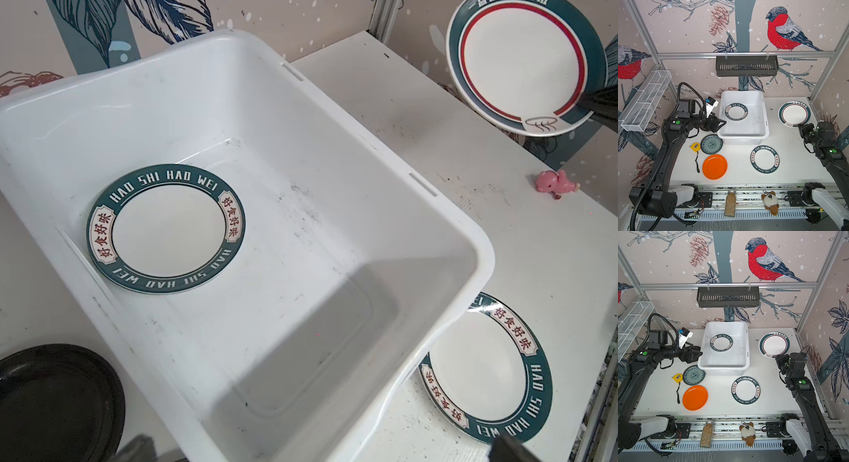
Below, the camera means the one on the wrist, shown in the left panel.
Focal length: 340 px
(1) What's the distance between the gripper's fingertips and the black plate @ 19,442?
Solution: 36.2 cm
